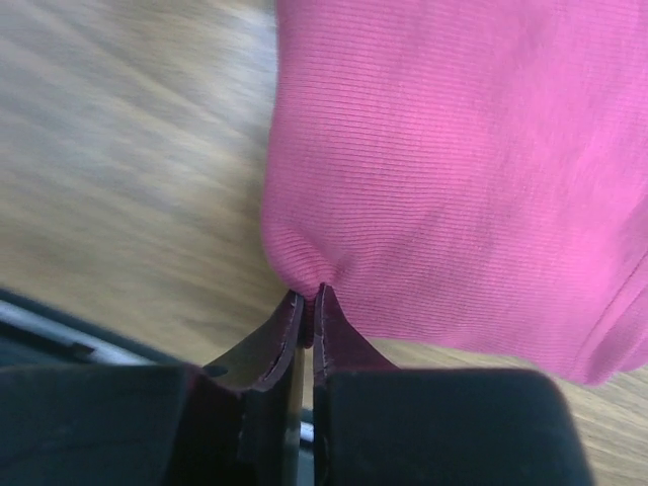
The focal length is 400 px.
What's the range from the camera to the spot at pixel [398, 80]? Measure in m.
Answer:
around 0.134 m
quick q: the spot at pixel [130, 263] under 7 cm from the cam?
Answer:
nope
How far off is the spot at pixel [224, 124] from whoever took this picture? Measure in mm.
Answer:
around 138 mm
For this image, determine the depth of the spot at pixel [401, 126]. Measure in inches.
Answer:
around 5.4 in
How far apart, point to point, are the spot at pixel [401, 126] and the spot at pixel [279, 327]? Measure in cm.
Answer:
around 8.1 cm
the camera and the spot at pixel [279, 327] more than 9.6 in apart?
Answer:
nope
